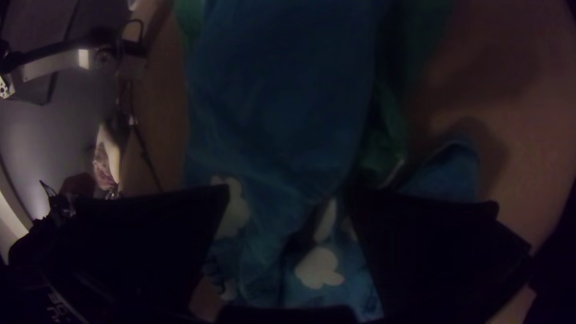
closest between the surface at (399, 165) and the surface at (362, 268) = the surface at (362, 268)
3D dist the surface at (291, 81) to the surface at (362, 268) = 5 inches
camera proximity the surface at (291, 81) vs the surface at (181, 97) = the surface at (291, 81)
